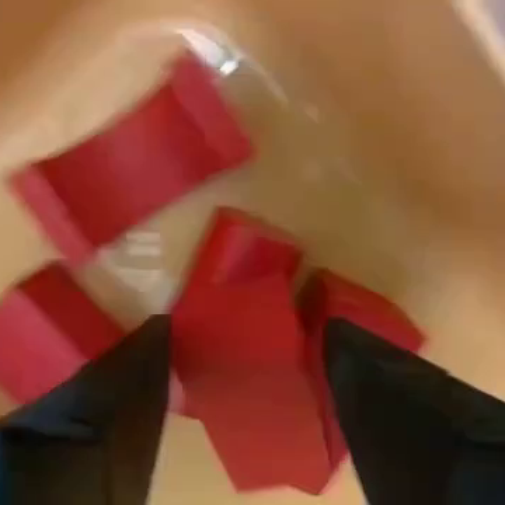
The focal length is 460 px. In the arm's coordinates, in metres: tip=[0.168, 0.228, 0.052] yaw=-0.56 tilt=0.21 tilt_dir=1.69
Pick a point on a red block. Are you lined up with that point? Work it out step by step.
Red block: at (246, 349)
Where the gripper would land: (250, 335)
Gap right in the picture ≈ -0.002 m
Gap up in the picture ≈ -0.001 m
Picture right, in the arm's axes = (cos(yaw), sin(yaw)) = (cos(-0.56), sin(-0.56)) = (0.847, -0.531)
Picture up, in the arm's axes = (-sin(yaw), cos(yaw)) = (0.531, 0.847)
Move = gap right × picture right + gap up × picture up = -0.002 × (0.847, -0.531) + (-0.001) × (0.531, 0.847) = (-0.002, 0.000) m
New position = tip + move = (0.168, 0.228) + (-0.002, 0.000) = (0.166, 0.228) m
Distance to move = √((-0.002)² + 0.000²) = 0.002 m
Lined up (within 0.02 m)? 0.002 < 0.02, so yes
